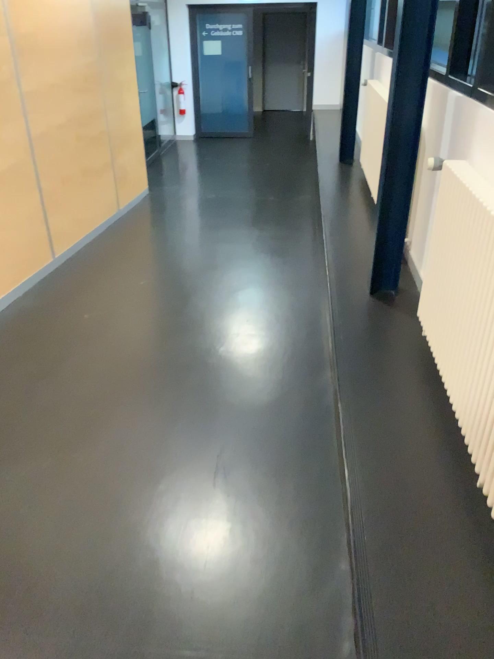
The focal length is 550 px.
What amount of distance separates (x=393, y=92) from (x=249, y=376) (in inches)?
63.4

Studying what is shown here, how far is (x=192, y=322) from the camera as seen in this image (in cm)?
331

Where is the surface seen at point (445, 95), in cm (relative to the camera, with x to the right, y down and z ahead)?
(94, -108, 261)

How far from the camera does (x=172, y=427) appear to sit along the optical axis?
233cm

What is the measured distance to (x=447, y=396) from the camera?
2.23 m

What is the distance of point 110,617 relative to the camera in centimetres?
151

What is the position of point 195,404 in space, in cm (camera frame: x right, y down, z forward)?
(-23, 37, 249)

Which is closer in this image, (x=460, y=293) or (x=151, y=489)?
(x=151, y=489)

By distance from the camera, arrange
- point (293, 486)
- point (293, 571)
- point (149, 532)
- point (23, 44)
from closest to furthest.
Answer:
point (293, 571) < point (149, 532) < point (293, 486) < point (23, 44)

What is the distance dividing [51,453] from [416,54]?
7.98 feet

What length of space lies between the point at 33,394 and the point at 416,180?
218 centimetres

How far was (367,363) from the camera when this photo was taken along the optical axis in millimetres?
2533

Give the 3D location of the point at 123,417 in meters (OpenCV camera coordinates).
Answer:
(-0.54, 0.41, 2.40)

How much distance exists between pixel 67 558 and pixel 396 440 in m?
1.21

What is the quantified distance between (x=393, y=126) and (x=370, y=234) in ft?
3.85

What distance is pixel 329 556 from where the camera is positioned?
1.69 m

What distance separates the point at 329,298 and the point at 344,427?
131cm

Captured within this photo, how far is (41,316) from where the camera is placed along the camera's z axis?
134 inches

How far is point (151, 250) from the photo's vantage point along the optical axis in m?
4.62

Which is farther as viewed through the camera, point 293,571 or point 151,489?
point 151,489

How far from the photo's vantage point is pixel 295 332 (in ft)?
10.3

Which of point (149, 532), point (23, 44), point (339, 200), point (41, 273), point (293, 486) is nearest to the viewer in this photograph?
point (149, 532)

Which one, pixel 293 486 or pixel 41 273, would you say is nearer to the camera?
pixel 293 486
